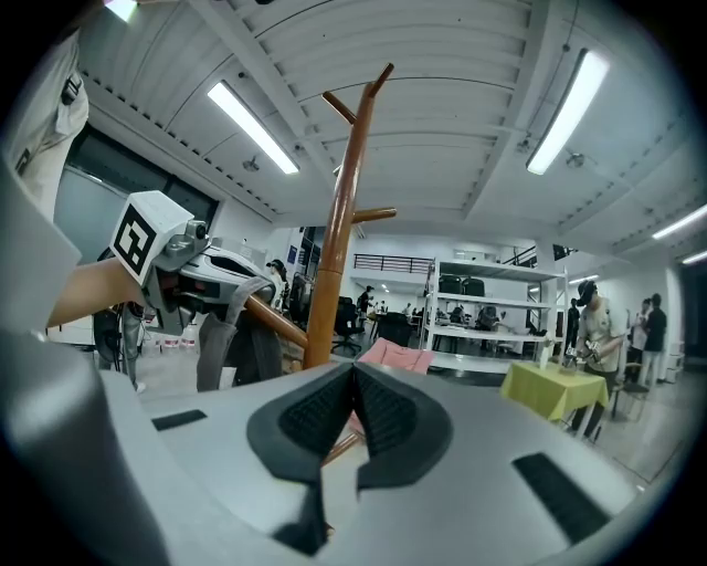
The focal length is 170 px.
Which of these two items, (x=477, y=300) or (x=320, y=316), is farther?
(x=477, y=300)

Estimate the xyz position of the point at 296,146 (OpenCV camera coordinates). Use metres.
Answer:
(-0.680, -1.563, 1.569)

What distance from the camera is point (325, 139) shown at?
4.804 feet

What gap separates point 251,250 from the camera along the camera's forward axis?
2527 millimetres

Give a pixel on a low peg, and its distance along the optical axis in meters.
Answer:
(272, 320), 0.161 meters

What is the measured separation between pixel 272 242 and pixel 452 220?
3.67 metres

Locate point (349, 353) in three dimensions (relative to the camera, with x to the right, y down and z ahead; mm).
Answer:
(-93, 1242, 2714)

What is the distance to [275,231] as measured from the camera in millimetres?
3601

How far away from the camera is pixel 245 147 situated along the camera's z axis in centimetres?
154.1

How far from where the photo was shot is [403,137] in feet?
4.33

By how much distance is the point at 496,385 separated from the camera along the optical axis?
1816 mm

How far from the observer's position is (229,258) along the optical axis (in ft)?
0.62

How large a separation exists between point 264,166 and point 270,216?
4.656ft

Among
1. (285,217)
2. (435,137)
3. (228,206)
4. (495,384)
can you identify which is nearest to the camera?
(435,137)

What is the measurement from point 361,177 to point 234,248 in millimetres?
2140

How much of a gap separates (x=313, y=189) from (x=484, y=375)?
4236 millimetres

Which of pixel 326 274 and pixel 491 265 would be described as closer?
pixel 326 274

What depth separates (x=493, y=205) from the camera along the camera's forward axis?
74.92 inches
